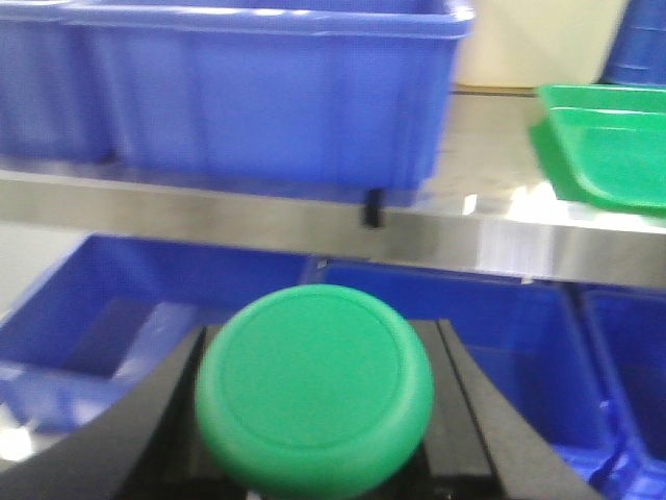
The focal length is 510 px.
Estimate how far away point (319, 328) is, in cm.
9.2
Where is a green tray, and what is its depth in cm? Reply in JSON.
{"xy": [599, 140], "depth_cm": 60.9}
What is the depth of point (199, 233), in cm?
49.6
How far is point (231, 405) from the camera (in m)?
0.08
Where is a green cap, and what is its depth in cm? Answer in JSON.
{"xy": [315, 380], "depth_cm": 8.3}
